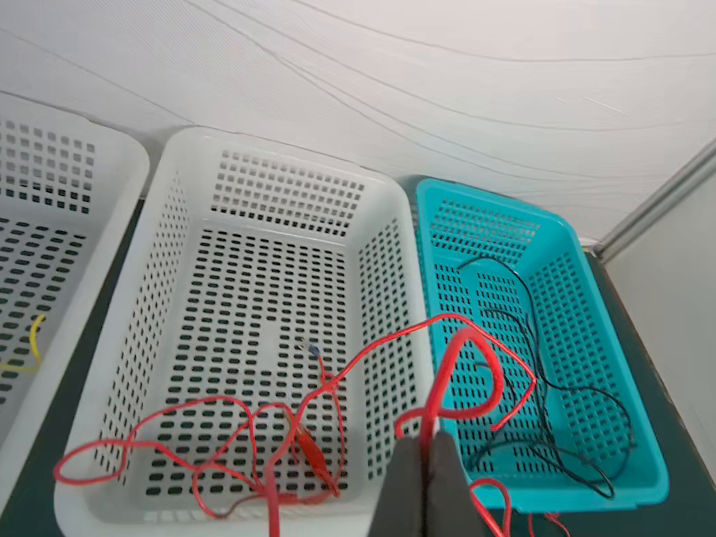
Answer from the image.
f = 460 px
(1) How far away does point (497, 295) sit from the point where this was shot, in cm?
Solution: 65.5 cm
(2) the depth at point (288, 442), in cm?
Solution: 44.4 cm
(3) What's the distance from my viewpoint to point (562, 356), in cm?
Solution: 60.0 cm
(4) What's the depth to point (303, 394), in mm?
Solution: 489 mm
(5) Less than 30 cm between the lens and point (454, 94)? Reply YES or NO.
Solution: NO
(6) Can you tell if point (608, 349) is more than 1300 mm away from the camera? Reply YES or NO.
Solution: NO
